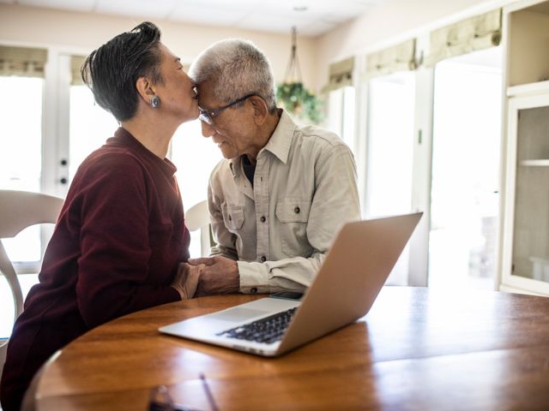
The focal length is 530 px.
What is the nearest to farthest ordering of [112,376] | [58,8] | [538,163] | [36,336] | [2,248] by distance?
[112,376] → [36,336] → [2,248] → [538,163] → [58,8]

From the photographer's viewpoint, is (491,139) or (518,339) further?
(491,139)

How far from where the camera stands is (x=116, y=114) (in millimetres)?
1380

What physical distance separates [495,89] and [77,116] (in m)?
3.92

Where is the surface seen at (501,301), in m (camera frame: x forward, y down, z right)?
(1.27, 0.23, 0.55)

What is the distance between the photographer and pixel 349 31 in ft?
17.9

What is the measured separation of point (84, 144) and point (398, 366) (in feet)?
17.0

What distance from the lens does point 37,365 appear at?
115 cm

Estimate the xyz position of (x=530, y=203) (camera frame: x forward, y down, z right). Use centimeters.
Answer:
(320, -1, 155)

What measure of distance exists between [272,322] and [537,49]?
10.4 feet

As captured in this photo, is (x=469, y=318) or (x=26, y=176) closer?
(x=469, y=318)

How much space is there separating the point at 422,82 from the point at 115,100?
3.48 meters

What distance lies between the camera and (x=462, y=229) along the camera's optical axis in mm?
4096

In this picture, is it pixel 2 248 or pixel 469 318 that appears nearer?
pixel 469 318

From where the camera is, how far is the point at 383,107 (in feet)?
16.6

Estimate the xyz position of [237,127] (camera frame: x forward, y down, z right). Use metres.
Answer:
(1.64, -0.24, -0.12)

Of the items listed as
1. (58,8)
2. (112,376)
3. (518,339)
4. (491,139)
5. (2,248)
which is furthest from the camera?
(58,8)

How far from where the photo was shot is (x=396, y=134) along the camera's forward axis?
4.80m

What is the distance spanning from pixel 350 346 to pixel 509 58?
3047 millimetres

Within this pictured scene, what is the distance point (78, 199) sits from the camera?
1147 millimetres

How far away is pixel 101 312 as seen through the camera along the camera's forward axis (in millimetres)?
1096

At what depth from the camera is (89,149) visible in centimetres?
543

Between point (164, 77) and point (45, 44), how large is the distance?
4436 mm
